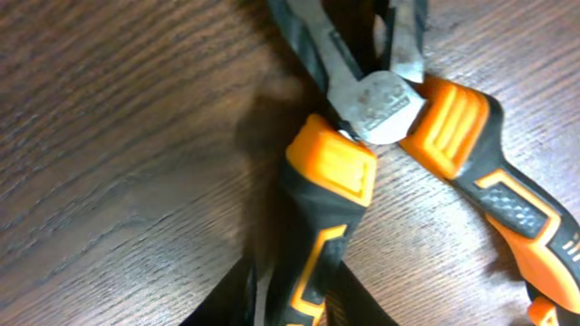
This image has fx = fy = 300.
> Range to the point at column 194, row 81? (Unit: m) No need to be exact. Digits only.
0.07
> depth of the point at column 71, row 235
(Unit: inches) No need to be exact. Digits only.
3
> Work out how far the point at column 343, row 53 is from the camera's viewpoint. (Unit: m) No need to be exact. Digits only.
0.06
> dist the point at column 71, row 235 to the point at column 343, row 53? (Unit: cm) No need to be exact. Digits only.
9
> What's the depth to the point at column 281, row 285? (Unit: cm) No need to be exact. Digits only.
8
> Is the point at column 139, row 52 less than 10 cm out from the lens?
yes
